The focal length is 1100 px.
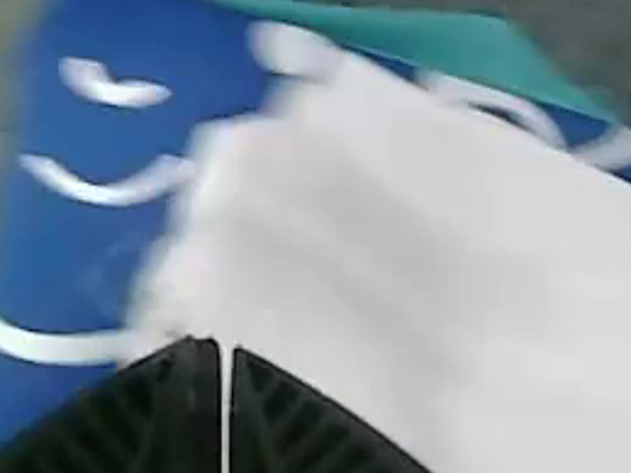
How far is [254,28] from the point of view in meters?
0.150

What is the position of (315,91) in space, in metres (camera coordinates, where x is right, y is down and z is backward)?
(0.000, -0.020, -0.148)

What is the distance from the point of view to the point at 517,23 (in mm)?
187

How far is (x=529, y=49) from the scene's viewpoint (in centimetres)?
18.6

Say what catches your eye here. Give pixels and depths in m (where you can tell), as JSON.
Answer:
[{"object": "blue shirt", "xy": [66, 242], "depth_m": 0.152}, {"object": "white shirt", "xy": [590, 415]}]

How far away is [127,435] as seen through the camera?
115 mm

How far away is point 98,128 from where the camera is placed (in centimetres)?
14.7

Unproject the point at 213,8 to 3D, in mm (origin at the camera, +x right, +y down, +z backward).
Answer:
(-14, -31, -149)

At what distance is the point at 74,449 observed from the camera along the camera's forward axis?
11.0 cm

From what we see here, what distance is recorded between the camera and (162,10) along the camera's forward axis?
0.480 ft

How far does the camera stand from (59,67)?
0.143 m
